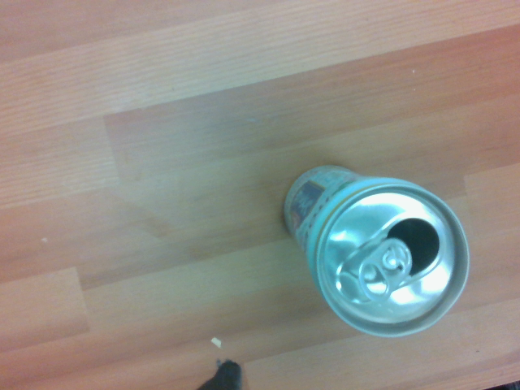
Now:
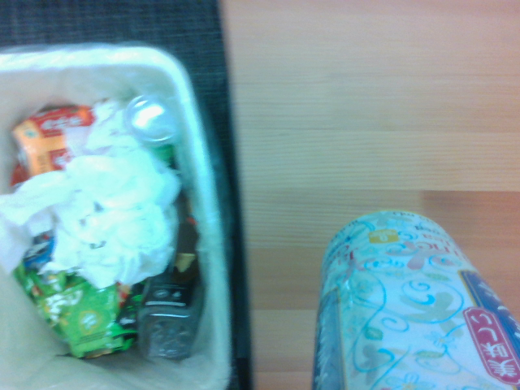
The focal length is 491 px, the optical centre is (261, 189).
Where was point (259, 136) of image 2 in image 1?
out of view
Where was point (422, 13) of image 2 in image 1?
out of view
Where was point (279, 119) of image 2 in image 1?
out of view
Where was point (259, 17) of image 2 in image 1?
out of view
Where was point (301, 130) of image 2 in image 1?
out of view
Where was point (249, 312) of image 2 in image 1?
out of view
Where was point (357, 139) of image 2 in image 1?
[35, 99]
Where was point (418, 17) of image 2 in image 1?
out of view
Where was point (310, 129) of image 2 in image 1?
out of view
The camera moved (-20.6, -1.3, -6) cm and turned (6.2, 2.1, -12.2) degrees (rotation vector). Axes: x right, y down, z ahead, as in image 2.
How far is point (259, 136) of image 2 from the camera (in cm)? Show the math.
Same point in image 1: out of view, so can't triangulate
Depth by eye ≈ 35.5 cm
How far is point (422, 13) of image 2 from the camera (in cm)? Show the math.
Same point in image 1: out of view, so can't triangulate
Depth by eye ≈ 36.5 cm
